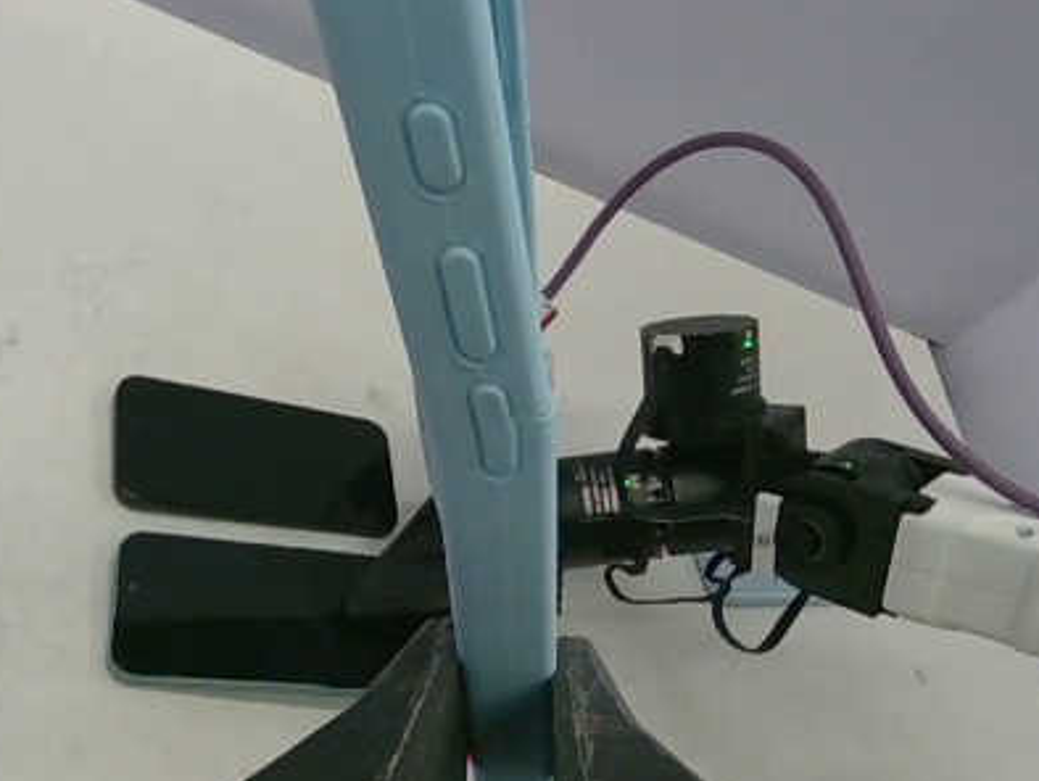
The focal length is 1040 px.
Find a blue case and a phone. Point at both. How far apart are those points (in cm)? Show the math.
Blue case: pixel (420, 32), depth: about 7.9 cm
Phone: pixel (209, 455), depth: about 50.8 cm
Offset across the image: about 15.5 cm
Depth offset = 50.8 - 7.9 = 42.9 cm
Straight-line distance = sqrt(offset across the image^2 + depth offset^2) = sqrt(15.5^2 + 42.9^2) = 45.6 cm
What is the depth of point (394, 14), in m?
0.08
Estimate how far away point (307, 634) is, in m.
0.49
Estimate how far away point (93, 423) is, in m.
0.49
